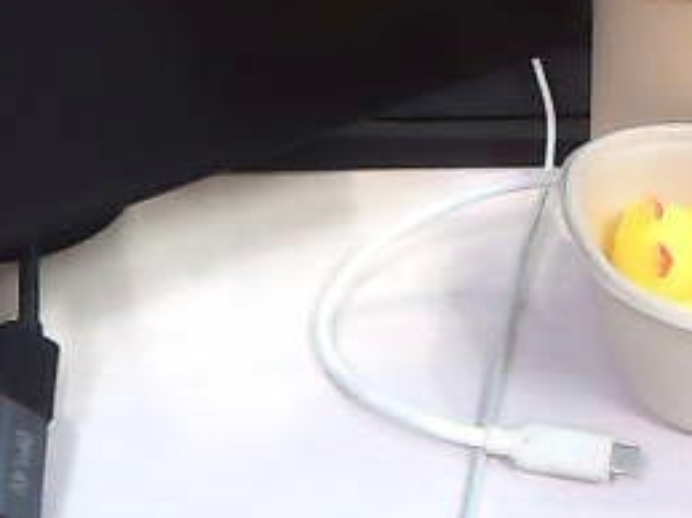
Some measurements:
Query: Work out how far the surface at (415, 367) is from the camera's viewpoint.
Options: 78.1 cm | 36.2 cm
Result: 36.2 cm
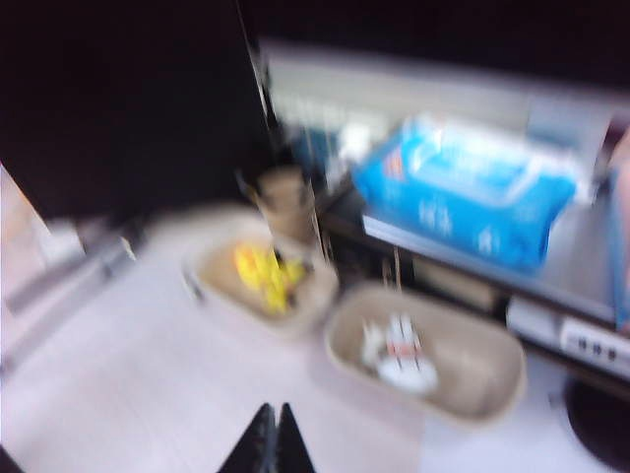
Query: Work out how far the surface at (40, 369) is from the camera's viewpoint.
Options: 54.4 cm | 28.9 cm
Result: 54.4 cm
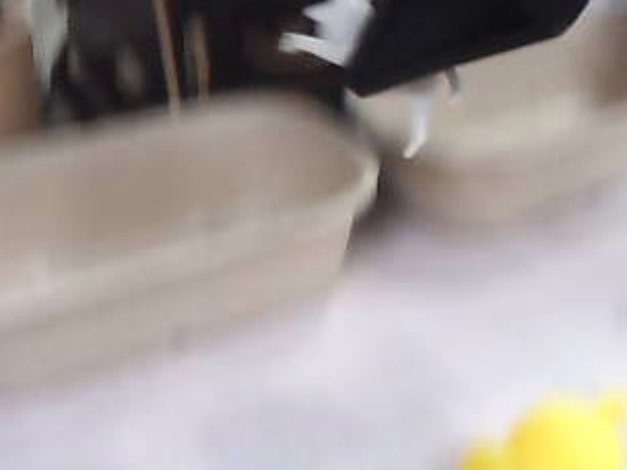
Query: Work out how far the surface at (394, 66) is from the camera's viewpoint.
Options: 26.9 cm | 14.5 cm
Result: 26.9 cm
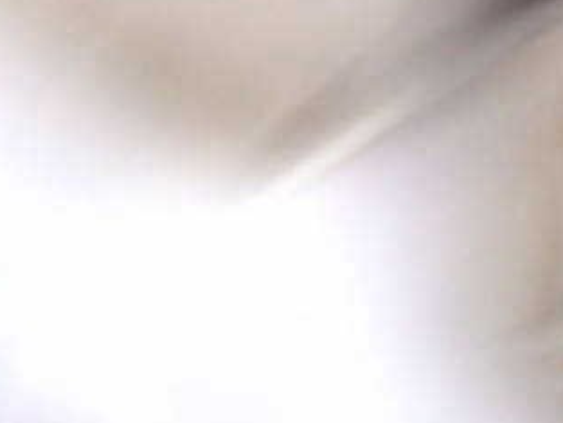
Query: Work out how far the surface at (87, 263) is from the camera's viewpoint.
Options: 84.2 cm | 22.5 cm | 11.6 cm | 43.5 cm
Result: 22.5 cm
